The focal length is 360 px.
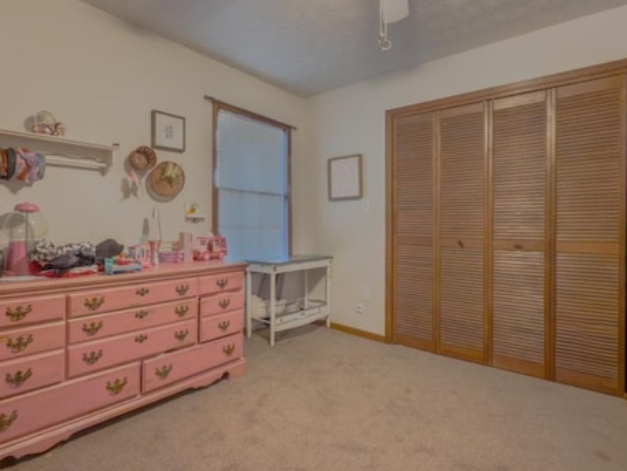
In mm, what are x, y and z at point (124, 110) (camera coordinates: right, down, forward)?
(-1340, -880, 2385)

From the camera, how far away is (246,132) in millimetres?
3402

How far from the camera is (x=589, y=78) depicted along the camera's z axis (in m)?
2.56

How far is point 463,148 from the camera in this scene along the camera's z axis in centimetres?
304

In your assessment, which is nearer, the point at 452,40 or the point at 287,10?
the point at 287,10

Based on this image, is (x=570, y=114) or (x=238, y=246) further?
(x=238, y=246)

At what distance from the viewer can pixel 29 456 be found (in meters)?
1.62

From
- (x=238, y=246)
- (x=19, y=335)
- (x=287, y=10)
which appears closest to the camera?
(x=19, y=335)

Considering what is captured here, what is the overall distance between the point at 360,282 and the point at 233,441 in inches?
84.4

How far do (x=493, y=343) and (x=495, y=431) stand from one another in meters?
1.03

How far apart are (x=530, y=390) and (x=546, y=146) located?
1.70 metres

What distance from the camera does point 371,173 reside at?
3.60 m

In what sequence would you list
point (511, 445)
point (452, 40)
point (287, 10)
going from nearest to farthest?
point (511, 445)
point (287, 10)
point (452, 40)

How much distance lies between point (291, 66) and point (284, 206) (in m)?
1.40

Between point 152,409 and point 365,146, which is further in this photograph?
point 365,146

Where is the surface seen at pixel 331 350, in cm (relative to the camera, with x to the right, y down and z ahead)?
(14, 101, 322)

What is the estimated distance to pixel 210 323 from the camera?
2387mm

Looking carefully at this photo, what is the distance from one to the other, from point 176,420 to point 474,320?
2333 mm

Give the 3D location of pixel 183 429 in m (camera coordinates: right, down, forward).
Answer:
(-0.71, 1.04, 1.92)

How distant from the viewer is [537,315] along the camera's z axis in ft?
9.15

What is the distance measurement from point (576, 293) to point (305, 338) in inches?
85.5

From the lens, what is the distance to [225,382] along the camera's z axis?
249 centimetres

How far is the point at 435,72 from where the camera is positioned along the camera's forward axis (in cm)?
317
